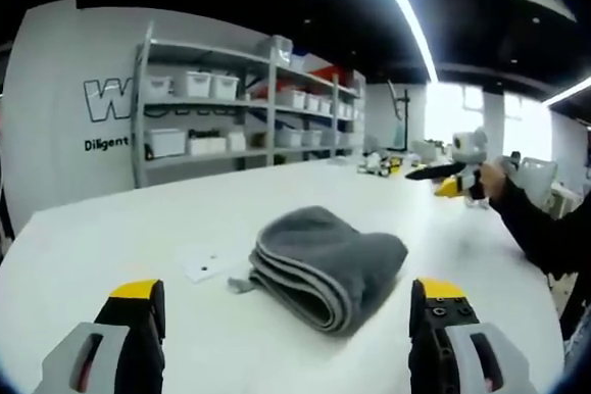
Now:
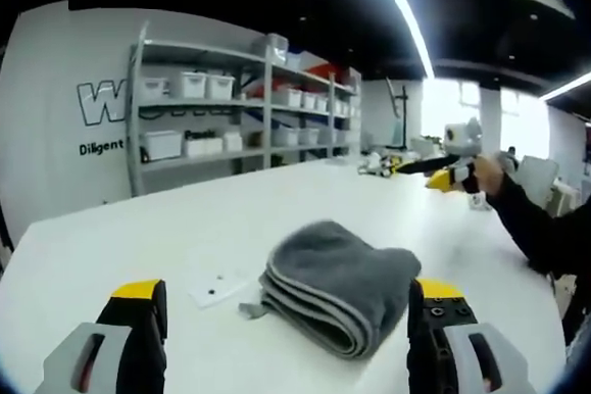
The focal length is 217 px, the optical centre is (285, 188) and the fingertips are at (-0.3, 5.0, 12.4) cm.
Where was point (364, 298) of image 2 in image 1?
[345, 272]
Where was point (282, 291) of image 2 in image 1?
[268, 266]
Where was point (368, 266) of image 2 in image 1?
[352, 246]
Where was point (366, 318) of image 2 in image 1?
[345, 289]
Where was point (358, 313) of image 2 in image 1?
[337, 285]
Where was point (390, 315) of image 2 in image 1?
[372, 293]
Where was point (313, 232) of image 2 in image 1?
[302, 215]
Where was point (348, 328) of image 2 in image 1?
[327, 299]
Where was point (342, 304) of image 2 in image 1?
[323, 275]
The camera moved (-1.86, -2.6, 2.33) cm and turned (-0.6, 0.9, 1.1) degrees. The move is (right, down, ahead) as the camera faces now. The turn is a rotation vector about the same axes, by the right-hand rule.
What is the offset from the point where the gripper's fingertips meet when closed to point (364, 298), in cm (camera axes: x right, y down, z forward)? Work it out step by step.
In image 1: (345, 272)
Lens distortion: too large to triangulate
Depth ~ 17.8 cm
Right of the camera ~ 7.6 cm
Down from the camera ~ 10.5 cm
From the fingertips = (right, down, depth) - fingertips = (7.6, 10.5, 17.8) - (-0.3, 5.0, 12.4) = (7.9, 5.5, 5.4) cm
Between the fingers? no
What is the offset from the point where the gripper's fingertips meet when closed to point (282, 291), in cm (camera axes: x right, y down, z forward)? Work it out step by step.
In image 1: (268, 266)
Lens distortion: too large to triangulate
Depth ~ 23.4 cm
Right of the camera ~ -0.3 cm
Down from the camera ~ 12.1 cm
From the fingertips = (right, down, depth) - fingertips = (-0.3, 12.1, 23.4) - (-0.3, 5.0, 12.4) = (0.0, 7.1, 11.0) cm
Between the fingers? no
